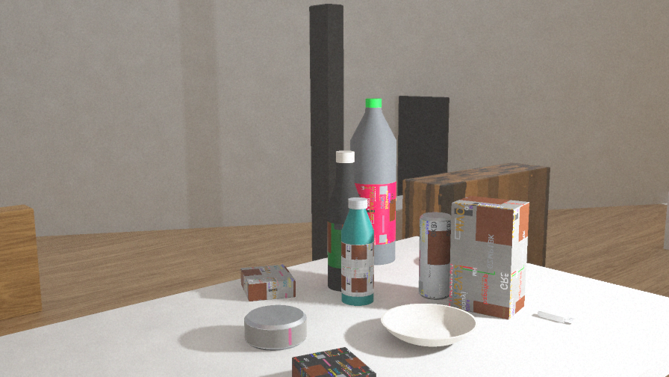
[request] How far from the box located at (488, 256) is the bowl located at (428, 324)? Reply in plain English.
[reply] Around 5.3 inches, point to point.
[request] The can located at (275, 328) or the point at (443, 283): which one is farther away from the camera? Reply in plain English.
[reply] The point at (443, 283) is more distant.
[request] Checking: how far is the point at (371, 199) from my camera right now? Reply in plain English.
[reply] About 48.3 inches.
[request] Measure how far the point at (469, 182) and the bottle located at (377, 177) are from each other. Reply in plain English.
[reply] Straight line: 69.0 inches.
